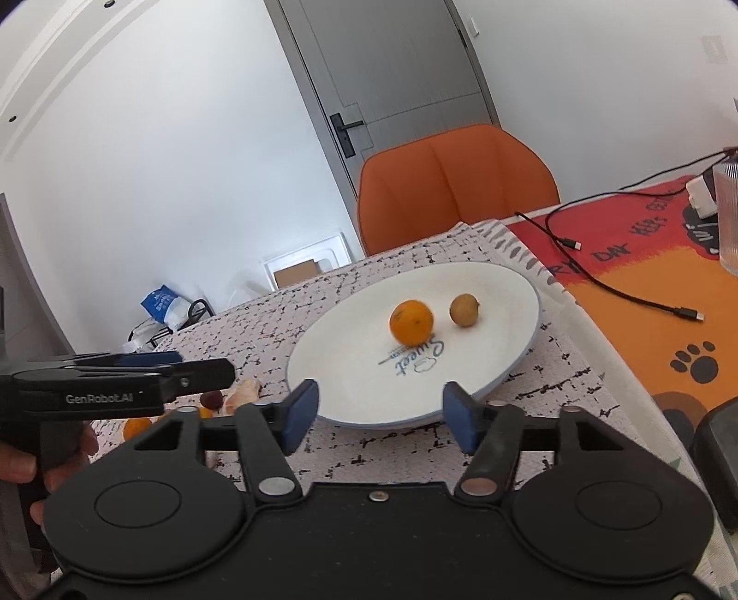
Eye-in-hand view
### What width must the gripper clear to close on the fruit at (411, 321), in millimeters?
It's about 37 millimeters across.

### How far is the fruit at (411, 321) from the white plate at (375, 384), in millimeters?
The distance is about 58 millimeters.

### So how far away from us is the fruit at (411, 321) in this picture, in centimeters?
It's 27.8 centimeters away.

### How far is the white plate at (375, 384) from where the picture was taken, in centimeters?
That's 26.9 centimeters.

